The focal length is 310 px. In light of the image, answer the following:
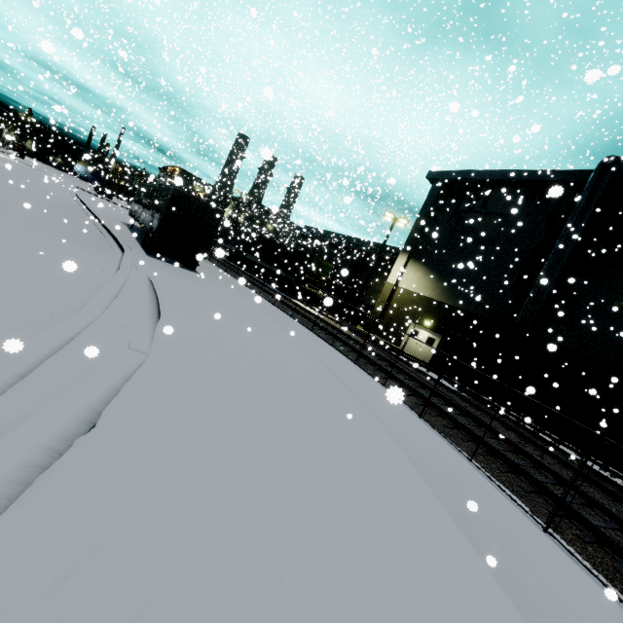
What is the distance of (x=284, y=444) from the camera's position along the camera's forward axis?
4.51 metres

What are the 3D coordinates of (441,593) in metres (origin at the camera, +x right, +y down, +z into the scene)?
(1.31, 2.84, 3.14)

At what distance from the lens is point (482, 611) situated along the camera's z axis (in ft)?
10.4

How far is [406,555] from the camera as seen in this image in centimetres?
346

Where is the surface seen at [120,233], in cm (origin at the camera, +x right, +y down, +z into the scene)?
(-1187, -486, 1933)

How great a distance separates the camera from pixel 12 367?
3549mm

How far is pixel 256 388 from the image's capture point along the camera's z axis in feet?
19.5

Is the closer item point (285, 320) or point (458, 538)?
point (458, 538)

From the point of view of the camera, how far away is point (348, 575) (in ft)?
9.43

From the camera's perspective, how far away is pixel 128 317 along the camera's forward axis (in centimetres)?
663

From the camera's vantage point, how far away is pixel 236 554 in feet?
8.58

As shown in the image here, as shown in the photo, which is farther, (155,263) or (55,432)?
(155,263)

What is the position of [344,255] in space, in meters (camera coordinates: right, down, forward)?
(3.94, -6.76, 37.62)

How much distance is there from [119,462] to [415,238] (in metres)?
28.8

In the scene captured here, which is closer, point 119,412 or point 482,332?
point 119,412

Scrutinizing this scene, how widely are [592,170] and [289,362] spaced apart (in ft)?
76.9

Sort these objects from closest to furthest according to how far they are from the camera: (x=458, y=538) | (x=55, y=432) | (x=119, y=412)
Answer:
(x=55, y=432), (x=119, y=412), (x=458, y=538)

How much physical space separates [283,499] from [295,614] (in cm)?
113

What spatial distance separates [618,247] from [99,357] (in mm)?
25837

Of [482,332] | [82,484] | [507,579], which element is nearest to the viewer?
[82,484]

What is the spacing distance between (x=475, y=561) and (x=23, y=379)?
19.0ft

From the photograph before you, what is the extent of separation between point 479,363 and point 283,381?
19388 mm

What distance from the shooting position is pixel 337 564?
2949 millimetres
